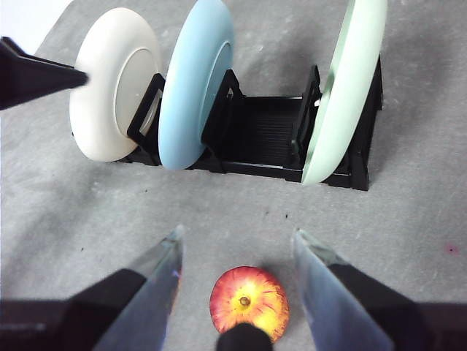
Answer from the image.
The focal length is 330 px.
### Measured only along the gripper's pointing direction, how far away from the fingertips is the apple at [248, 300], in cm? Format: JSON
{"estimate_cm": 11.8}

